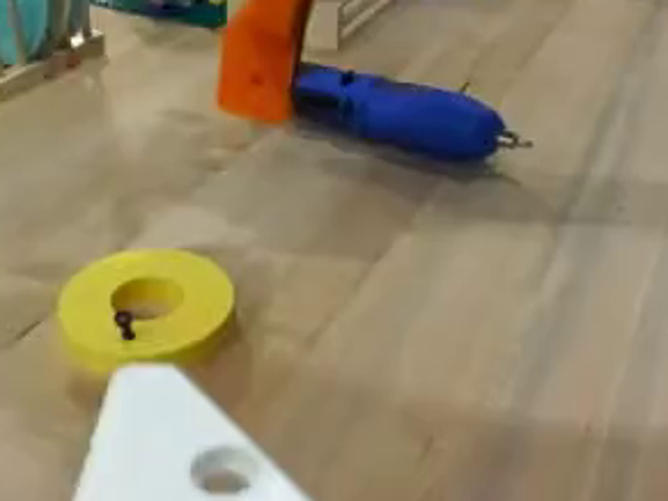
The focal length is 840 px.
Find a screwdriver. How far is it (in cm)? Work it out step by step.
Pixel: (425, 120)
Edge pixels: (404, 149), (418, 86)
Size in the image = sqrt((418 - 404)^2 + (149 - 86)^2) = 65 px
Physical size: about 4.4 cm
Depth = focal length * physical size / size in the image = 840 * 4.4 / 65 = 56.9 cm
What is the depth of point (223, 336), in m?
0.426
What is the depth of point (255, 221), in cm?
51.7
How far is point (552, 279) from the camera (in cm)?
47.9
